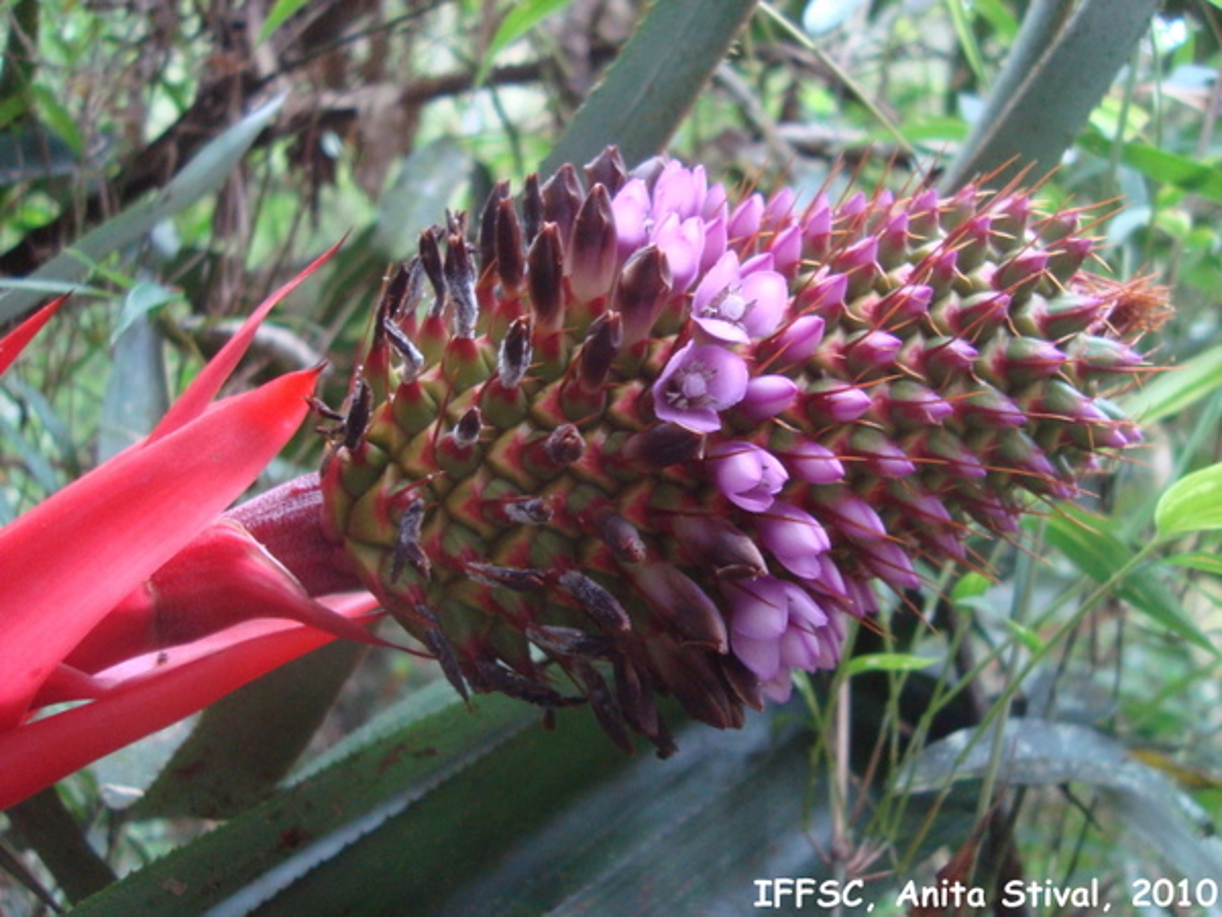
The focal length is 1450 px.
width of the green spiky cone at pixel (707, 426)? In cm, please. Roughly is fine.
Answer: I'd put it at 8 centimetres.
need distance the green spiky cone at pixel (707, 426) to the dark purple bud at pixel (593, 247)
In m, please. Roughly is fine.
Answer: About 0.03 metres, straight-line.
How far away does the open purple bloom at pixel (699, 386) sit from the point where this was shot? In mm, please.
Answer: Depth: 195 millimetres.
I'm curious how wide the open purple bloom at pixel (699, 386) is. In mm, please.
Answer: 14 millimetres, roughly.
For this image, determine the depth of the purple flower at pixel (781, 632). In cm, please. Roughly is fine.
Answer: That's 20 centimetres.
